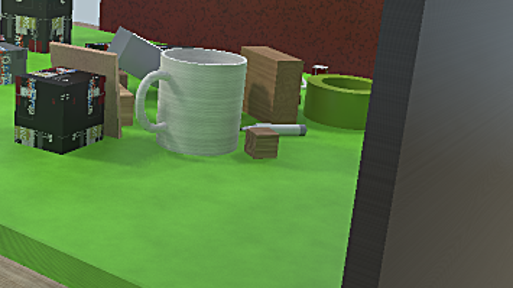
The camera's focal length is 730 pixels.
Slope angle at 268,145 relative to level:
90 deg
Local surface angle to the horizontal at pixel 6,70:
90 deg
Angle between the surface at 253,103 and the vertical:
0 deg
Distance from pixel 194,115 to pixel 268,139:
8.5 centimetres
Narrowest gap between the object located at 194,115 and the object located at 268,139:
0.9 centimetres
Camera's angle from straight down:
73 deg
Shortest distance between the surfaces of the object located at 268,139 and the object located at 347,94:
15.7 centimetres
